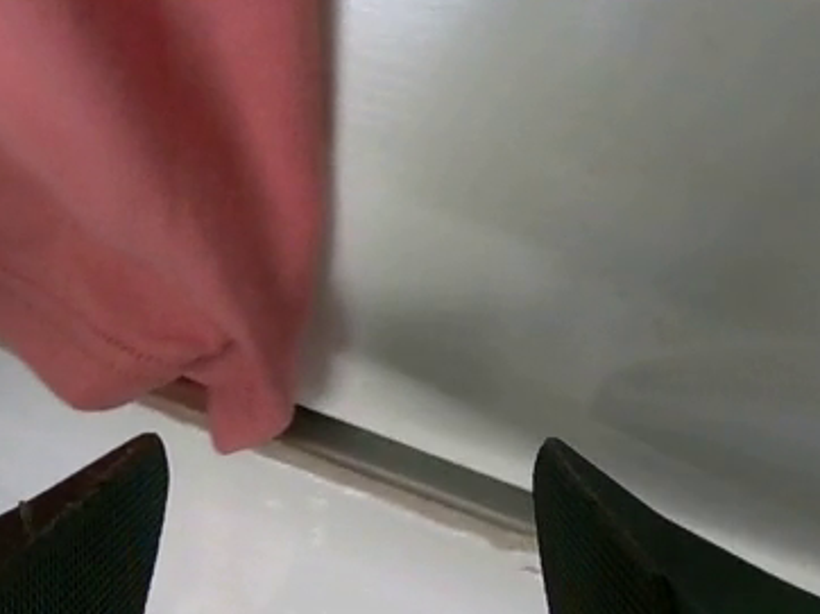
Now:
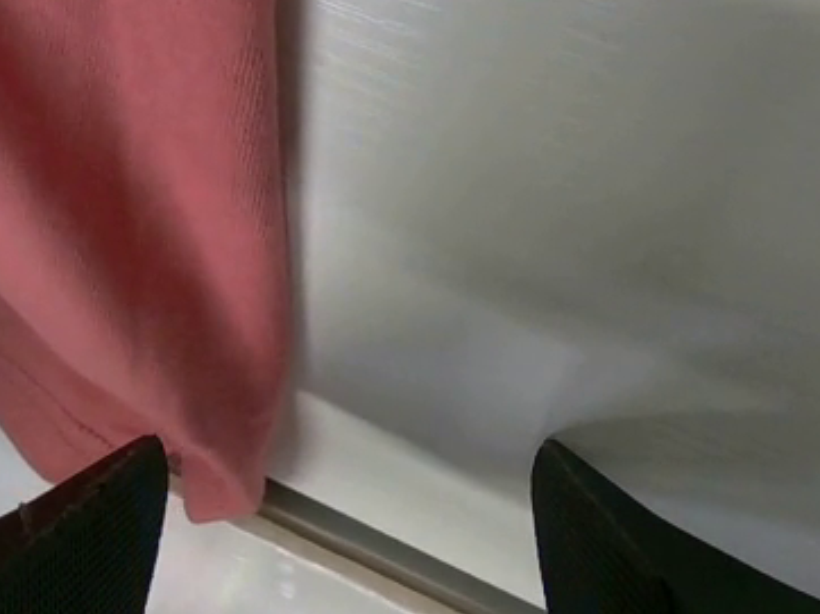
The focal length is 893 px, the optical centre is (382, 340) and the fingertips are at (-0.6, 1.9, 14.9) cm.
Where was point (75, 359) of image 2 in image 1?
[108, 224]
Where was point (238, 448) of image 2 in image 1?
[272, 336]
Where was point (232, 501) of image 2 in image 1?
[263, 417]
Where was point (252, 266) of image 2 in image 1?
[289, 129]
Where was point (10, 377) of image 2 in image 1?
[37, 305]
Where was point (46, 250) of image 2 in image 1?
[83, 81]
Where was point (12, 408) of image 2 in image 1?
[38, 341]
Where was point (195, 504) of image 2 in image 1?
[224, 426]
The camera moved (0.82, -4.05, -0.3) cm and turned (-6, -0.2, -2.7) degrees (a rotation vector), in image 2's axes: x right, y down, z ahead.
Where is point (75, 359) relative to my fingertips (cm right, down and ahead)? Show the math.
In image 1: (108, 224)
Lens distortion: small
Corrected for the turn = (108, 224) rotated by (6, 0.2, 2.7) degrees = (114, 114)
Shift in y = 114 - 359 = -245 px
Pixels from centre = 114 - 340 = -226 px
Depth = (focal length · move down - pixels from centre · move ahead) / shift = (893 · (-4.05) - (-226) · (-0.3)) / (-245) = (-3616.65 - 67.8) / (-245) = -3684.45 / (-245) = 15.0 cm
Right of the camera = (x - centre x) · depth / focal length = (75 - 382) · 15.0 / 893 = -5.2 cm
Down from the camera = (y - centre y) · depth / focal length = (359 - 340) · 15.0 / 893 = 0.3 cm
Offset = (right, down, depth) - fingertips = (-5.2, 0.3, 15.0) - (-0.6, 1.9, 14.9) = (-4.6, -1.6, 0.1) cm
Is that point where the fingertips would close? maybe
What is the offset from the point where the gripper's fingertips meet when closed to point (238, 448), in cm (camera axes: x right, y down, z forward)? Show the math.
In image 1: (272, 336)
Lens distortion: small
Corrected for the turn = (272, 336) rotated by (6, 0.2, 2.7) degrees = (277, 237)
Shift in y = 237 - 448 = -211 px
Pixels from centre = 237 - 340 = -103 px
Depth = (focal length · move down - pixels from centre · move ahead) / shift = (893 · (-4.05) - (-103) · (-0.3)) / (-211) = (-3616.65 - 30.9) / (-211) = -3647.55 / (-211) = 17.3 cm
Right of the camera = (x - centre x) · depth / focal length = (238 - 382) · 17.3 / 893 = -2.8 cm
Down from the camera = (y - centre y) · depth / focal length = (448 - 340) · 17.3 / 893 = 2.1 cm
Offset = (right, down, depth) - fingertips = (-2.8, 2.1, 17.3) - (-0.6, 1.9, 14.9) = (-2.2, 0.2, 2.4) cm
Is that point where the fingertips would close? no
